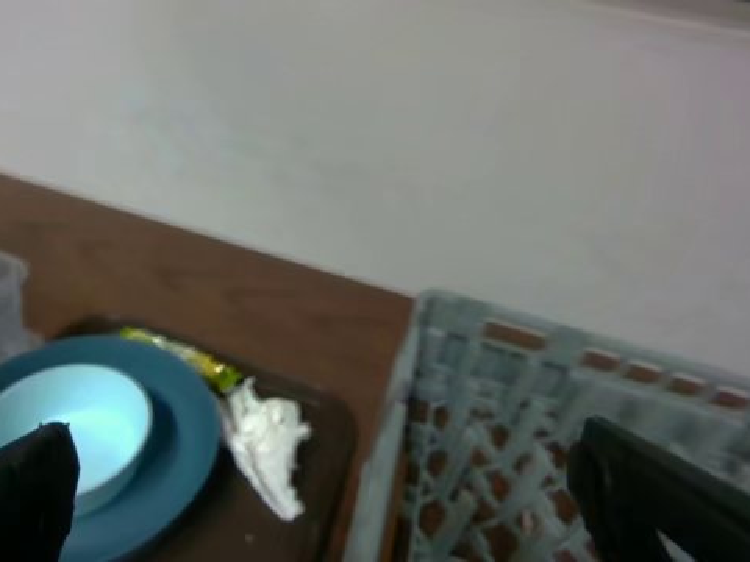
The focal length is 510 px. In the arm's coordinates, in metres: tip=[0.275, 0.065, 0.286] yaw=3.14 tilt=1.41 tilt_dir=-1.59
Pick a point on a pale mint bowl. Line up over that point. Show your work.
Pale mint bowl: pixel (86, 397)
Going straight down, the gripper lands: below the image
Gap right in the image ≈ -0.163 m
Gap up in the image ≈ 0.231 m
Image right, in the arm's axes = (cos(yaw), sin(yaw)) = (cos(3.14), sin(3.14)) = (-1.000, 0.002)
Image up, in the arm's axes = (-sin(yaw), cos(yaw)) = (-0.002, -1.000)
Move = gap right × image right + gap up × image up = -0.163 × (-1.000, 0.002) + 0.231 × (-0.002, -1.000) = (0.163, -0.231) m
Goal = tip + move = (0.275, 0.065) + (0.163, -0.231) = (0.438, -0.166) m
Distance to move = √(0.163² + (-0.231)²) = 0.283 m
Already lined up (within 0.02 m)? 0.283 ≥ 0.02, so no
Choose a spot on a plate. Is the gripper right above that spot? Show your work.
Plate: pixel (110, 531)
Going straight down, the gripper lands: below the image
Gap right in the image ≈ -0.112 m
Gap up in the image ≈ 0.131 m
Image right, in the arm's axes = (cos(yaw), sin(yaw)) = (cos(3.14), sin(3.14)) = (-1.000, 0.002)
Image up, in the arm's axes = (-sin(yaw), cos(yaw)) = (-0.002, -1.000)
Move = gap right × image right + gap up × image up = -0.112 × (-1.000, 0.002) + 0.131 × (-0.002, -1.000) = (0.112, -0.131) m
Goal = tip + move = (0.275, 0.065) + (0.112, -0.131) = (0.387, -0.066) m
Distance to move = √(0.112² + (-0.131)²) = 0.172 m
Lined up (within 0.02 m)? 0.172 ≥ 0.02, so no
